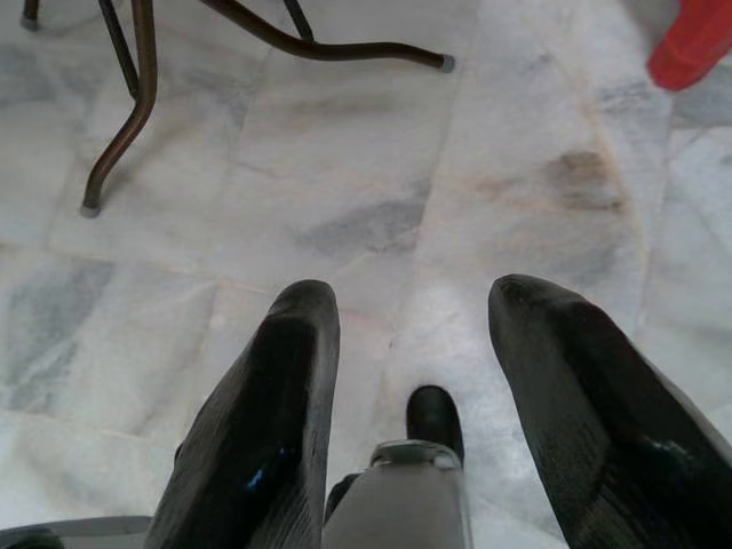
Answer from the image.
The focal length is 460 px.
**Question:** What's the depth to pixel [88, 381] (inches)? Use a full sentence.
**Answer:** From the lens, pixel [88, 381] is about 27.9 inches away.

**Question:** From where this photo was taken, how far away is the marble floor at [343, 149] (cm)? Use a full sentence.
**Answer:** Measured from the camera, the marble floor at [343, 149] is 73.3 centimetres away.

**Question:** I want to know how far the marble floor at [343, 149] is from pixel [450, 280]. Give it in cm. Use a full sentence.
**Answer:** As the crow flies, the marble floor at [343, 149] to pixel [450, 280] is 26.6 centimetres.

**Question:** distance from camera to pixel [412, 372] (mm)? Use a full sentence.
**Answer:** The depth of pixel [412, 372] is 649 millimetres.

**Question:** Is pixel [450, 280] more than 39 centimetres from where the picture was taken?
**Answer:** Yes.

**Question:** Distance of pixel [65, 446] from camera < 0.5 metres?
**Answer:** No.

